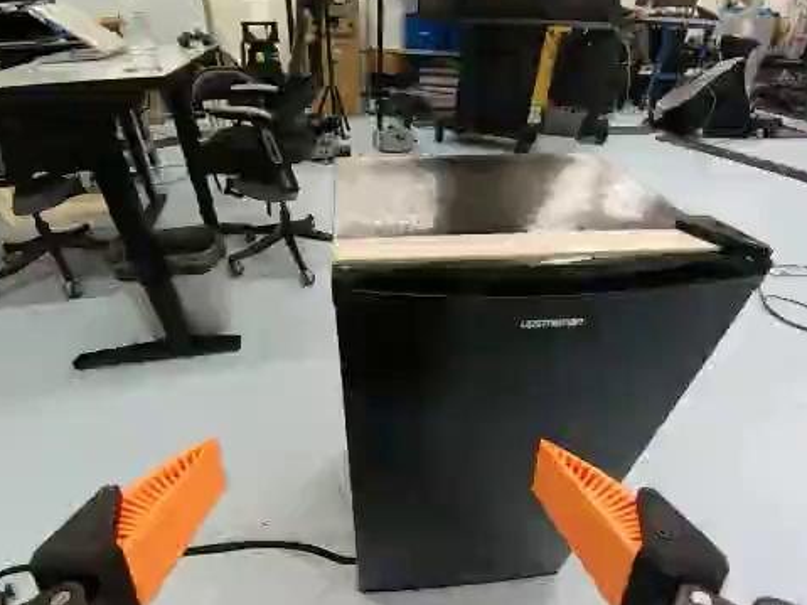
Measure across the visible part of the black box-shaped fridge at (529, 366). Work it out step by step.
Real size ≈ 45.8 cm
Opposite edges: (340, 378), (712, 355)
Size in pixels = √((712 − 340)² + (378 − 355)²) = 373 px
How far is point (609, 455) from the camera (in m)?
0.61
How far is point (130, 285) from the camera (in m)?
1.23
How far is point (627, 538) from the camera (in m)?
0.12
